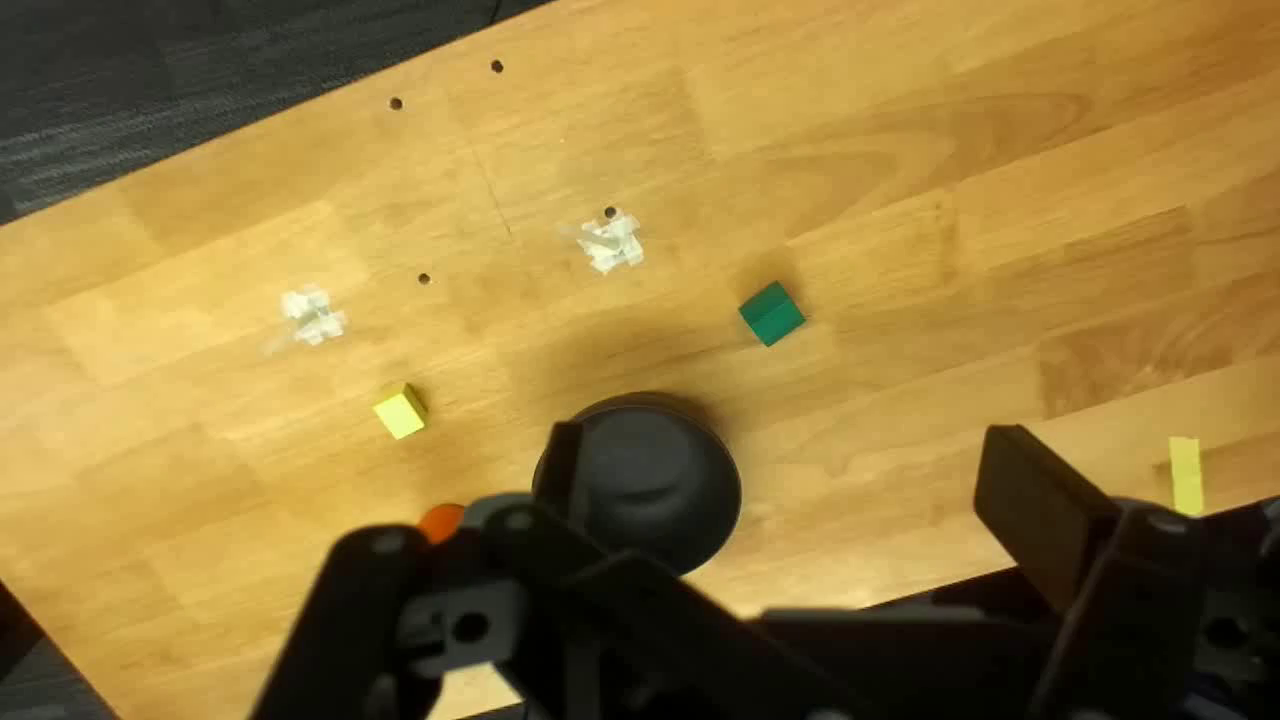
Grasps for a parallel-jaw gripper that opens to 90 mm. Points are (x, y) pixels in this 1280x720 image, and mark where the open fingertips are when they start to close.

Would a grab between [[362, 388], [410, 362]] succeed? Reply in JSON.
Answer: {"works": false, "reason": "misses"}

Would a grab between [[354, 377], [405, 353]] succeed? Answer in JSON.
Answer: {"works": false, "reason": "misses"}

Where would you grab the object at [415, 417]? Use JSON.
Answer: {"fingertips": [[388, 368], [439, 432]]}

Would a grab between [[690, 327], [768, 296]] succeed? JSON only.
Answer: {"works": false, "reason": "finger_hits_object"}

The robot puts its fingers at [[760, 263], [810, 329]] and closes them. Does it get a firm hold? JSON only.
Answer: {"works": true}

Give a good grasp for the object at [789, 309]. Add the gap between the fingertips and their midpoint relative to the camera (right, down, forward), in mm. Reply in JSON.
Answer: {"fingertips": [[738, 328], [800, 287]], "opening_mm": 58, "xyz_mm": [100, -44, 587]}

